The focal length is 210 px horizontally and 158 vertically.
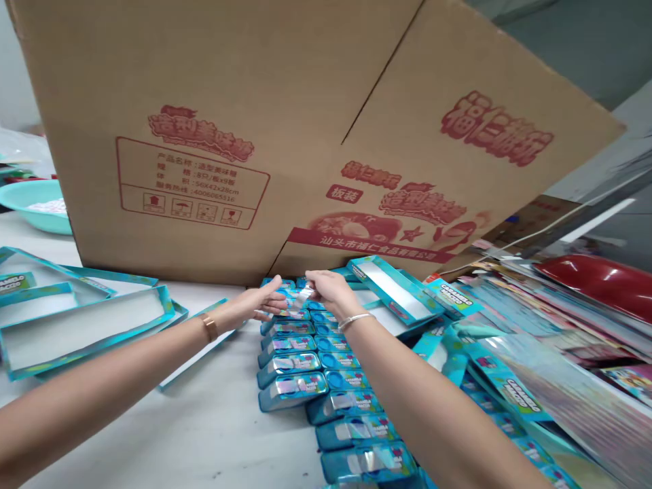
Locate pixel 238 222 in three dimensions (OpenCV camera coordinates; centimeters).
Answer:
(-18.0, -6.2, 40.9)

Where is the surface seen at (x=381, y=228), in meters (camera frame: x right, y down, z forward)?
(0.129, -0.051, 0.562)

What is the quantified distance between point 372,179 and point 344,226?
5.51 inches

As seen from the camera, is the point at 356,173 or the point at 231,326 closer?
the point at 231,326

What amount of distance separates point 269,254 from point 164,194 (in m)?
0.285

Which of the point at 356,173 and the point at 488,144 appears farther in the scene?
the point at 488,144

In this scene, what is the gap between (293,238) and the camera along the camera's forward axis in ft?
1.603

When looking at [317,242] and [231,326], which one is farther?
[317,242]

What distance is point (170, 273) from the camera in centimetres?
43.0

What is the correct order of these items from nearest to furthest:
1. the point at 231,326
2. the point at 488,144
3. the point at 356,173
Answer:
the point at 231,326 < the point at 356,173 < the point at 488,144

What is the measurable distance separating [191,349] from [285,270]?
336 millimetres

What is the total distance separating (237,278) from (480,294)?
0.816 m

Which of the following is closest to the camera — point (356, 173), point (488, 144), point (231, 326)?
point (231, 326)

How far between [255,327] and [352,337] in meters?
0.270

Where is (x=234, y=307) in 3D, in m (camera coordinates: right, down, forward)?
(-0.128, 0.119, 0.279)

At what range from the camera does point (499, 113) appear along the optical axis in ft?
1.395

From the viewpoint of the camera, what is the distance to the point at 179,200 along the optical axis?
338mm

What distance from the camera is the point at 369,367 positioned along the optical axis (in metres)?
0.275

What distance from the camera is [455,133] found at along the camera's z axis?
0.428 m

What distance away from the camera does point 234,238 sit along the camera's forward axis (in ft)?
1.430

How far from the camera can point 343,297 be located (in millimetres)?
341

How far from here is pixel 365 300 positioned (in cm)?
58.5

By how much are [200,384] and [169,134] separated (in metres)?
0.520
